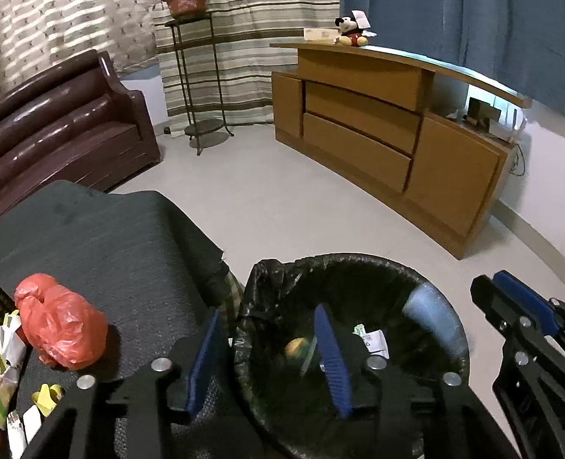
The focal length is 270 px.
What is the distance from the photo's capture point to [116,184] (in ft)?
4.67

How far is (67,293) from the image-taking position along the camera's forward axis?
105 mm

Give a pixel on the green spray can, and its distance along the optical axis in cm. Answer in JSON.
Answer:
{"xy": [297, 348], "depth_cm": 27.9}

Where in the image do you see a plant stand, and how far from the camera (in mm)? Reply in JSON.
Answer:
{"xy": [208, 127], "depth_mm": 1635}

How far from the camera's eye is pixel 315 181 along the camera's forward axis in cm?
129.3

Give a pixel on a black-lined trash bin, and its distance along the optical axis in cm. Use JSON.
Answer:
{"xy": [378, 296], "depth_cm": 29.9}

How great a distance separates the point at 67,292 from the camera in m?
0.10

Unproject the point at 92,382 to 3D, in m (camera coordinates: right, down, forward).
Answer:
(-0.059, 0.047, 0.056)

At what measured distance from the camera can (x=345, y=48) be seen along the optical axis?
0.80 m

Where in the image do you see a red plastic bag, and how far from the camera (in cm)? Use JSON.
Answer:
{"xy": [62, 328], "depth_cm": 9.0}

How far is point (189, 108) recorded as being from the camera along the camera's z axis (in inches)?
66.68

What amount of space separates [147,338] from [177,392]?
0.259ft

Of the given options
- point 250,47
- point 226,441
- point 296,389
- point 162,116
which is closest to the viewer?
point 226,441

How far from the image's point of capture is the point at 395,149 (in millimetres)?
938

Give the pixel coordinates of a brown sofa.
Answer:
(35, 140)

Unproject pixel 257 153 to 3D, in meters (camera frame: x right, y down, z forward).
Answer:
(-0.146, -0.458, 1.547)

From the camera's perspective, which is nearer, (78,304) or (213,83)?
(78,304)

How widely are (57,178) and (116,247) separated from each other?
4.709 ft

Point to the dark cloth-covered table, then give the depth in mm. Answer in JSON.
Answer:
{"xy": [91, 242], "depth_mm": 192}

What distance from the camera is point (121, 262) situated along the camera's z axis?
0.17m

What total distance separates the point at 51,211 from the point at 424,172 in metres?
1.05

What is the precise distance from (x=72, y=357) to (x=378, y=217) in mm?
1120

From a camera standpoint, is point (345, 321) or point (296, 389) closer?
point (296, 389)
